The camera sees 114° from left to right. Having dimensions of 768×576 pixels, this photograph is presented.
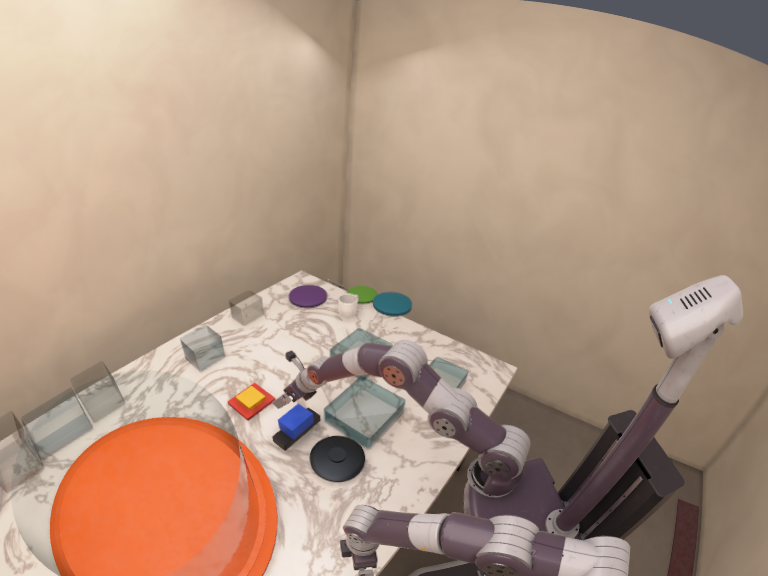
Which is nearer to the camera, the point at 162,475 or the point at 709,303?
the point at 709,303

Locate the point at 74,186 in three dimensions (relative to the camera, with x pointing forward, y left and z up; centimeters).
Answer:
(115.1, 123.6, 40.5)

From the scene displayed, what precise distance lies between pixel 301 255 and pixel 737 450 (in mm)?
3105

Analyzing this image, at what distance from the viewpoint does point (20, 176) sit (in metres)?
0.934

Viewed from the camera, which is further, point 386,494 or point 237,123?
point 237,123

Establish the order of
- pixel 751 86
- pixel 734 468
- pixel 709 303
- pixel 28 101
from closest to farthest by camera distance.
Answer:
pixel 709 303 → pixel 28 101 → pixel 751 86 → pixel 734 468

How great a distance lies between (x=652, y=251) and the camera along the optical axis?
64.22 inches

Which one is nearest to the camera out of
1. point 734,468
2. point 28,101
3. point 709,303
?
point 709,303

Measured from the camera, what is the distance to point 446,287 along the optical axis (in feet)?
8.165

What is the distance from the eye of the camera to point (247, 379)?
1421 millimetres

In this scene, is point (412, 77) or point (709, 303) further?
point (412, 77)

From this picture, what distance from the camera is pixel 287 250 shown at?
94.10 inches

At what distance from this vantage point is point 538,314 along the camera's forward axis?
217.0 centimetres

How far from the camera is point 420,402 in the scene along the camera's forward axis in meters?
0.816

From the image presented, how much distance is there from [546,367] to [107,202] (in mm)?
2555

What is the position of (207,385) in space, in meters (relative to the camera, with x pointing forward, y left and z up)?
(1.364, 0.690, -0.381)

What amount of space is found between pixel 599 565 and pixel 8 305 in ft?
6.418

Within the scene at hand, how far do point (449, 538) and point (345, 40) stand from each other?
251.0 centimetres

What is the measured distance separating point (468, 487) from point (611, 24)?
6.544 feet

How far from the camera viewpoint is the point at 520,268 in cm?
213.0

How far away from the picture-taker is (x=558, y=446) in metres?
2.066

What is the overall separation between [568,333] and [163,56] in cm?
253.7

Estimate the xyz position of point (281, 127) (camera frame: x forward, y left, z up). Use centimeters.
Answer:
(196.8, 57.1, 89.5)
